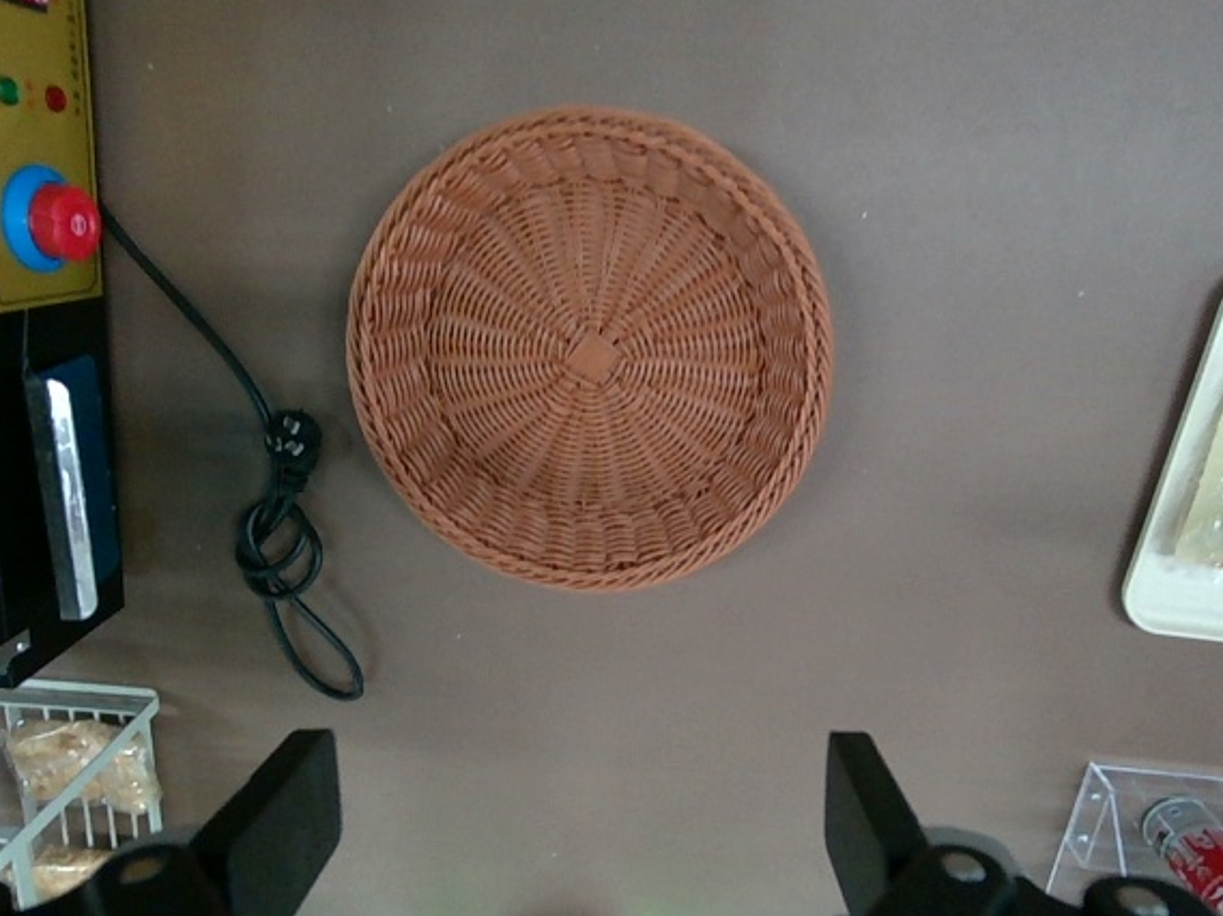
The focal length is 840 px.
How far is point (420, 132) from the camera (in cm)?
51.1
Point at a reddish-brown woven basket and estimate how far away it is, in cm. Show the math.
Pixel: (590, 321)
Edge pixels: (349, 348), (830, 348)
Size in pixels = 830 − 349 = 481 px
Physical size ≈ 28.9 cm
Depth = focal length × physical size ÷ size in pixels = 840 × 28.9 ÷ 481 = 50.5 cm
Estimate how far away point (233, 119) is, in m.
0.511
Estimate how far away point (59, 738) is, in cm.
61.3
